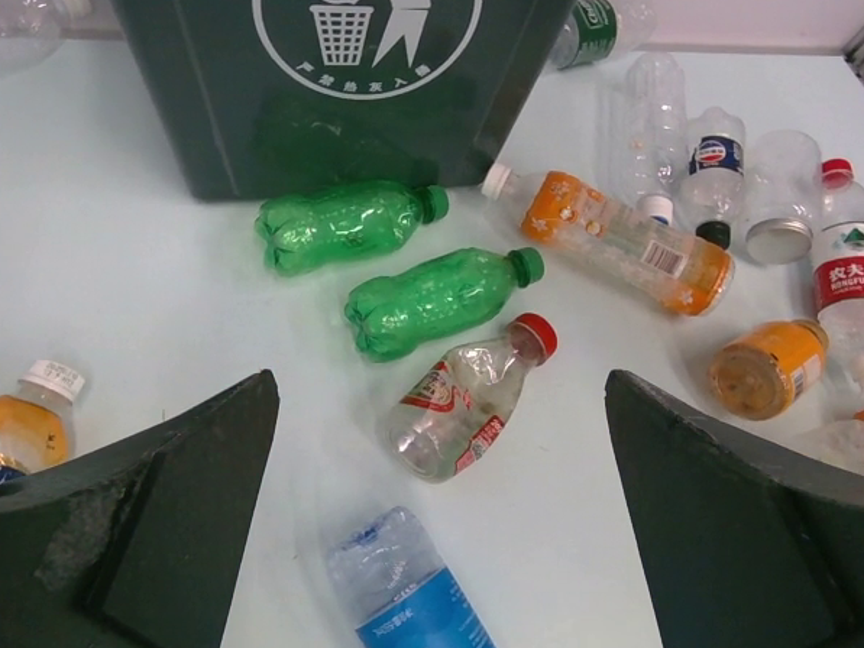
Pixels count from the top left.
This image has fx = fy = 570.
can u tell if the red cap @ (x=536, y=324) is left or right of gripper
right

Estimate how far the small orange-filled bottle @ (x=683, y=271) sits to the left or right of the gripper tips. [inches]
right: 7.7 inches

Still short of the red cap @ (x=536, y=324) after the jaws advance 10 inches straight ahead? Write 1 for yes and 0 for no.
0

Would the small orange-filled bottle @ (x=683, y=271) remain out ahead of the end effector after it moves 20 inches forward? Write 1 for yes and 0 for no.
0

